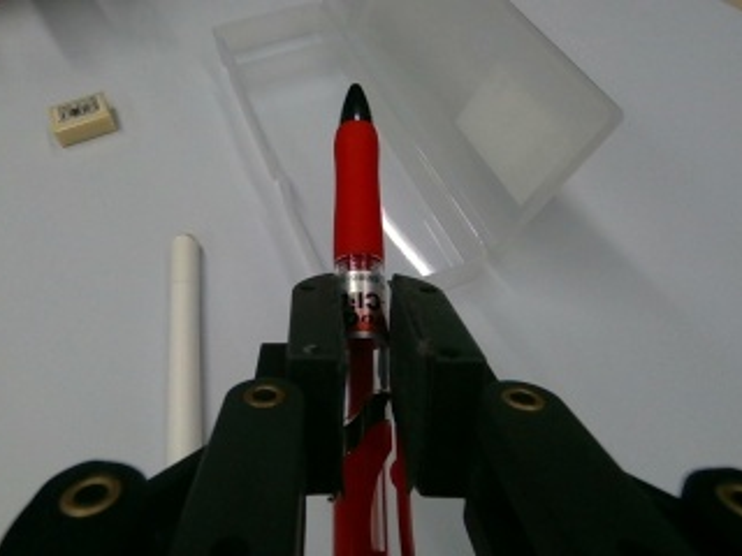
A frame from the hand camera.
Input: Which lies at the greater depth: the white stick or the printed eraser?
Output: I'd go with the printed eraser.
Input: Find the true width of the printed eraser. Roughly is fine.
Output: 23 mm
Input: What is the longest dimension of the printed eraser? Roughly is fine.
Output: 34 mm or so.
